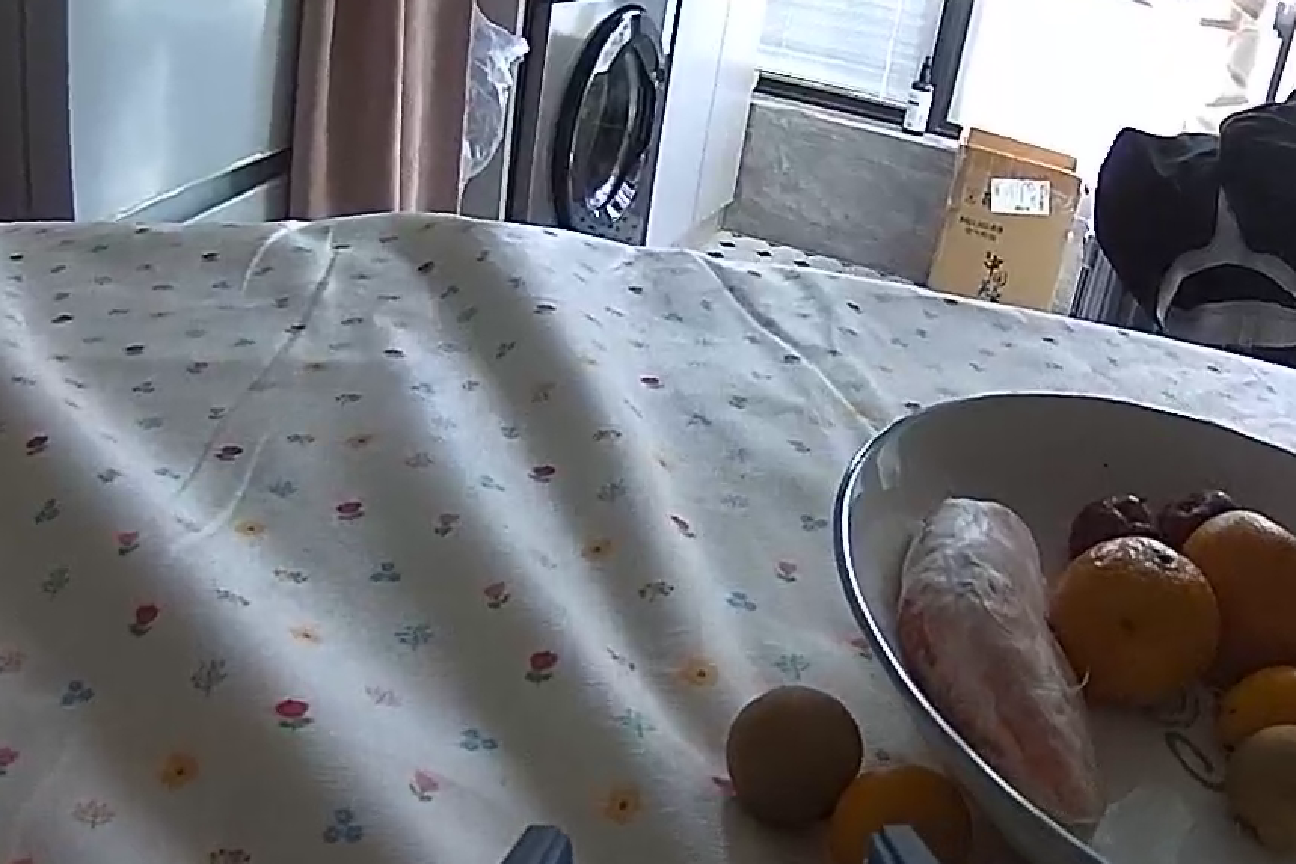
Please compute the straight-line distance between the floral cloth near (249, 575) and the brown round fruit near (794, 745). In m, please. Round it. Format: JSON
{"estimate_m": 0.13}
